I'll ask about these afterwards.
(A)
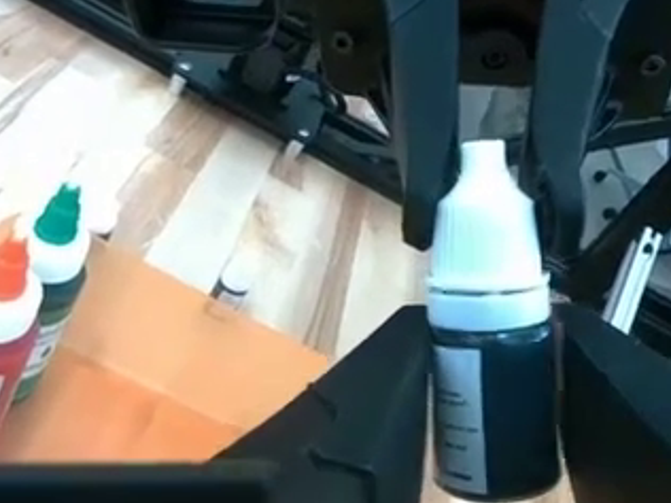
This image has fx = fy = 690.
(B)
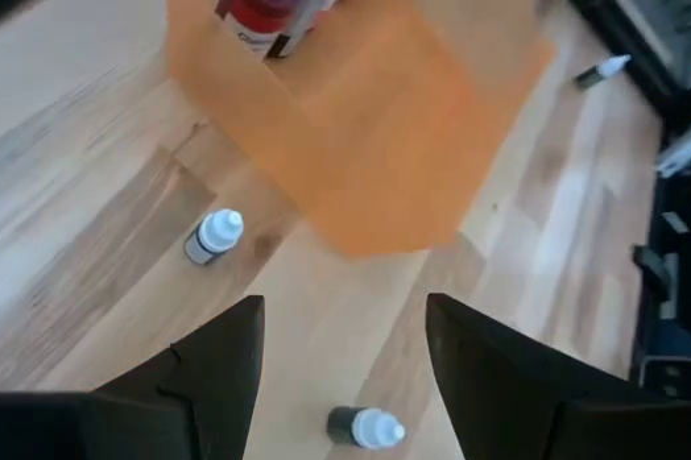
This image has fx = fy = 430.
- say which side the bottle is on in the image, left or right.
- Left.
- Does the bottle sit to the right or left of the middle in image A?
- Right.
